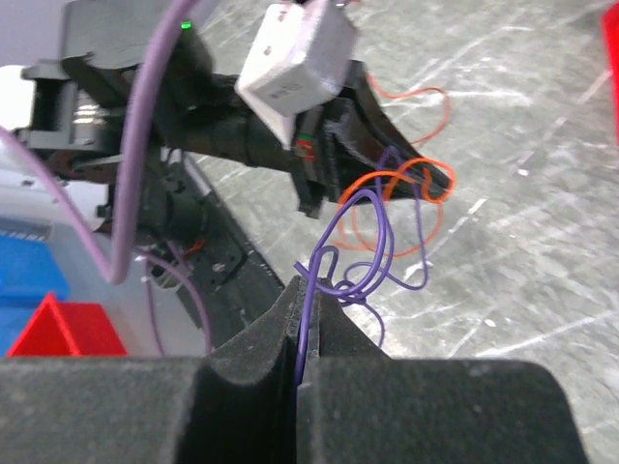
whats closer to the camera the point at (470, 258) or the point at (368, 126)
Between the point at (470, 258) and the point at (368, 126), the one more in the foreground is the point at (368, 126).

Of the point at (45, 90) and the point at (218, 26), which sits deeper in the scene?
Between the point at (45, 90) and the point at (218, 26), the more distant from the lens is the point at (218, 26).

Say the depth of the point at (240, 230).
As far as I can tell, the point at (240, 230) is 538 mm from the camera.

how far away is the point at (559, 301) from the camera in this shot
As far as I can tell, the point at (559, 301) is 349 mm from the camera.

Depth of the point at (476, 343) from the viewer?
The point at (476, 343) is at a depth of 376 mm.

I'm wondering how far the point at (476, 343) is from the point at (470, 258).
Straight-line distance, the point at (470, 258) to the point at (476, 343): 78 mm.

